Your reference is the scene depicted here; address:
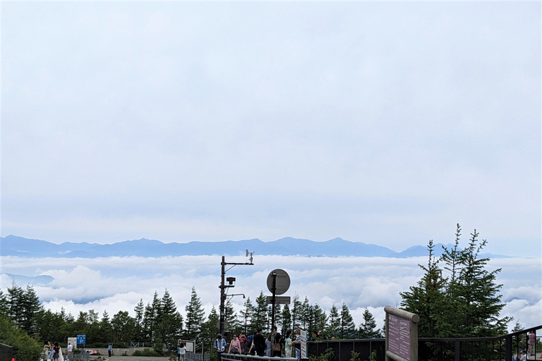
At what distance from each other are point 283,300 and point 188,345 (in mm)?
42171

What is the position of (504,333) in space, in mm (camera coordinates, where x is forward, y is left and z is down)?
(14570, -6076, 3999)

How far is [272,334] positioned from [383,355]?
392 centimetres

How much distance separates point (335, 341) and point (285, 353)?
5.30 ft

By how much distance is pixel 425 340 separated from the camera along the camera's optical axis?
12.1m

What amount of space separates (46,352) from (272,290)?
917 inches

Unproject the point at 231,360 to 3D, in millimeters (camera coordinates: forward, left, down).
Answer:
(16047, 1124, 5174)

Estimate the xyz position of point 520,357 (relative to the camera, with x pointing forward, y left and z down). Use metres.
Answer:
(12.30, -5.49, 3.89)

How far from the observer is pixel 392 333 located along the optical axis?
11188 millimetres

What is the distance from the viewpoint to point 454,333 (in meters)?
14.6

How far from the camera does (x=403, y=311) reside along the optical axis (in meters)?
10.3

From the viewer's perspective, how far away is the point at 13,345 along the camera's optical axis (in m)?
26.7

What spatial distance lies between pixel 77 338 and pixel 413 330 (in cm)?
7474

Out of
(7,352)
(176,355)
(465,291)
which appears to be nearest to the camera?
(465,291)

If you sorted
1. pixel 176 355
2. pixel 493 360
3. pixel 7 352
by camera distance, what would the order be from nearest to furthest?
pixel 493 360 → pixel 7 352 → pixel 176 355

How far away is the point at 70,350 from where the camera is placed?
53.8m

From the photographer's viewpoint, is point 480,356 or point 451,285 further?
point 451,285

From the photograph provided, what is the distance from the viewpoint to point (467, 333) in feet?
47.7

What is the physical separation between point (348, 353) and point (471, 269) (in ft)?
14.1

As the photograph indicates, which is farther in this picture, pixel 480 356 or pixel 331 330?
pixel 331 330

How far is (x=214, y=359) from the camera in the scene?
48625mm

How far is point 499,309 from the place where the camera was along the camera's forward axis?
1480cm
